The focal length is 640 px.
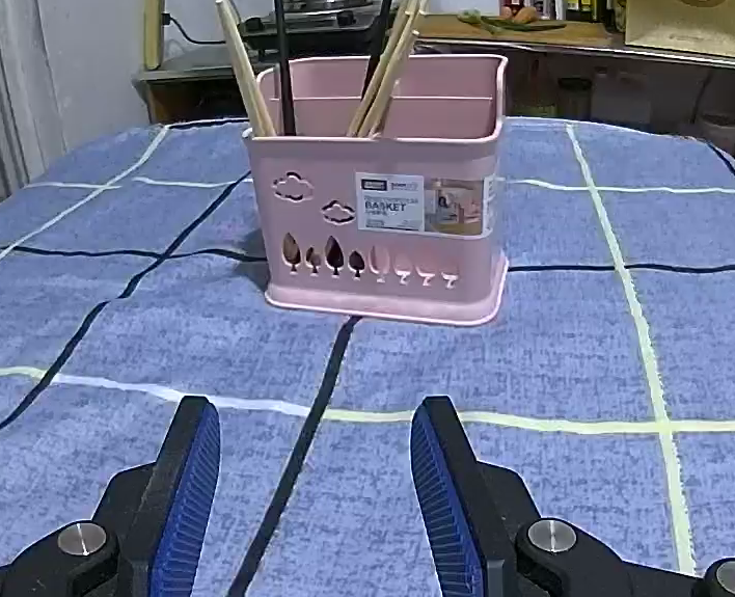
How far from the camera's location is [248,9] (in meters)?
1.750

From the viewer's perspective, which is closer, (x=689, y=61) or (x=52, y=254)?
(x=52, y=254)

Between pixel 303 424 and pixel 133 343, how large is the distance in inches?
5.10

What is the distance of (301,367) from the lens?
1.108 feet

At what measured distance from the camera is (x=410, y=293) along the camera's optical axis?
0.374m

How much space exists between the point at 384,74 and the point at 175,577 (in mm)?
319

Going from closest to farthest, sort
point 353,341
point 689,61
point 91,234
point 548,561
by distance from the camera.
1. point 548,561
2. point 353,341
3. point 91,234
4. point 689,61

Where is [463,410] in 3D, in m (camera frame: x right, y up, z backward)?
(0.046, -0.053, -0.300)

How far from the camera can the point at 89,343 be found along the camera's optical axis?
36.5 cm

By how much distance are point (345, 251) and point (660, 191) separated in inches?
12.57

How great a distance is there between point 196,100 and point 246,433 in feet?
4.716

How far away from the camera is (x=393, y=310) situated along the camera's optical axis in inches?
14.90

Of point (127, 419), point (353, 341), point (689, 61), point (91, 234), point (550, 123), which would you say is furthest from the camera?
point (689, 61)

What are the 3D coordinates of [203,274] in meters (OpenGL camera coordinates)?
(-0.113, 0.016, -0.435)

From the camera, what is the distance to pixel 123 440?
29.5 cm

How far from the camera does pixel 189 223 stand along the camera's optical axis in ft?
1.690

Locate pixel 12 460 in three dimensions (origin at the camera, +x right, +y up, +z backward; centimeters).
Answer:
(-17.5, -8.4, -27.7)

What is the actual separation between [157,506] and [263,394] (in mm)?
240

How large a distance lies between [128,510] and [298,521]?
0.177 metres

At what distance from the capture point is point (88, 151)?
0.737 meters

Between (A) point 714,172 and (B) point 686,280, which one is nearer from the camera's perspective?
(B) point 686,280

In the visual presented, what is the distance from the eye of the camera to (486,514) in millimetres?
87

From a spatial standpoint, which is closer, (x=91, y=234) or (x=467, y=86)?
(x=467, y=86)
